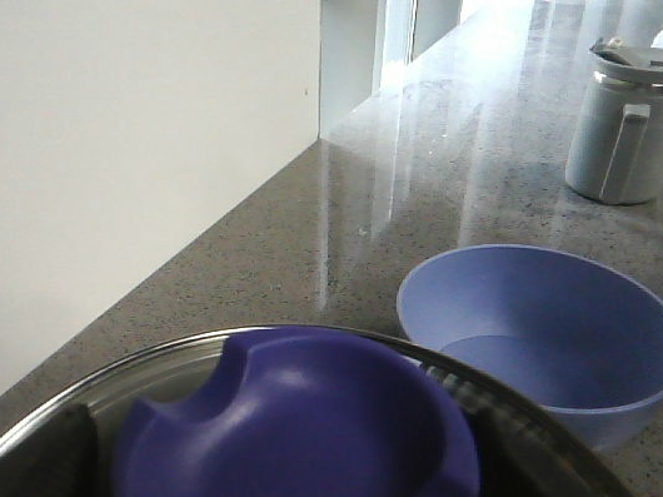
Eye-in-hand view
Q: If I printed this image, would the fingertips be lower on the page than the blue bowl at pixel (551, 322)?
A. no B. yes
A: B. yes
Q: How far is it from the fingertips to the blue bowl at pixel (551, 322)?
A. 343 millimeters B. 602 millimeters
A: A. 343 millimeters
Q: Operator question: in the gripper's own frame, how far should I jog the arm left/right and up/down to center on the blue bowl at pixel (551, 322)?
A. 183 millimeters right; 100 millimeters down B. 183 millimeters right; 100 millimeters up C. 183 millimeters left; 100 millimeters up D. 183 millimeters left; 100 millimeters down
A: A. 183 millimeters right; 100 millimeters down
